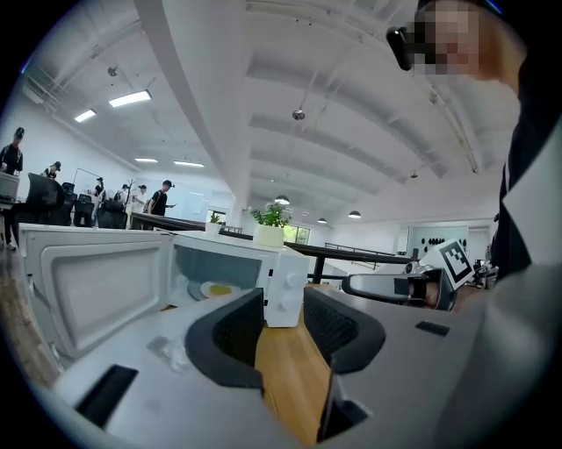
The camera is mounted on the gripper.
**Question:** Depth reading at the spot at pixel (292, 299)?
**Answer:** The camera depth at the spot at pixel (292, 299) is 36.2 centimeters.

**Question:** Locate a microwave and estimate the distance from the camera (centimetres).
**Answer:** (283, 279), 36.1 centimeters

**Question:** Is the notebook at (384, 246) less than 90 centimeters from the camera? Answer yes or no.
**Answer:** There isn't a notebook in this view.

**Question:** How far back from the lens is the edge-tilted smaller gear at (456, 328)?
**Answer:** I can't see the edge-tilted smaller gear here.

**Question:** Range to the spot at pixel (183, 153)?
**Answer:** The camera sees the spot at pixel (183, 153) at a depth of 318.1 centimeters.

